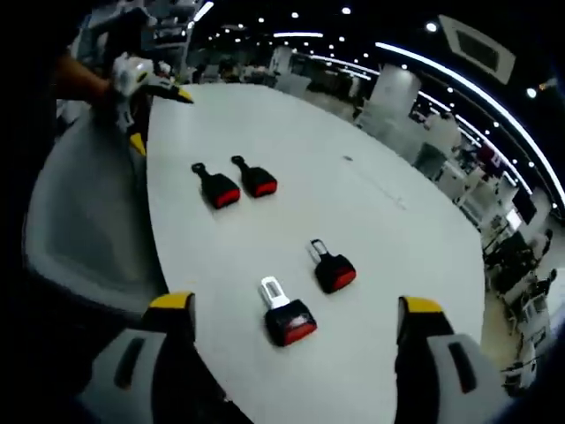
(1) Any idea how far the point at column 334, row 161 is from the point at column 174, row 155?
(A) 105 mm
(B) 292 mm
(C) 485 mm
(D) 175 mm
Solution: (C) 485 mm
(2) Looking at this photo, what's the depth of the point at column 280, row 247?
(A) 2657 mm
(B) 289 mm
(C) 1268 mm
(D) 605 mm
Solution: (B) 289 mm
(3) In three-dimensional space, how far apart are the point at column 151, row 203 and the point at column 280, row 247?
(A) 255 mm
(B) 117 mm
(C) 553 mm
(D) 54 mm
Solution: (A) 255 mm
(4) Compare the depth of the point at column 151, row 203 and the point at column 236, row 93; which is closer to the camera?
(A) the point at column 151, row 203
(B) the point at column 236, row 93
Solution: (A) the point at column 151, row 203
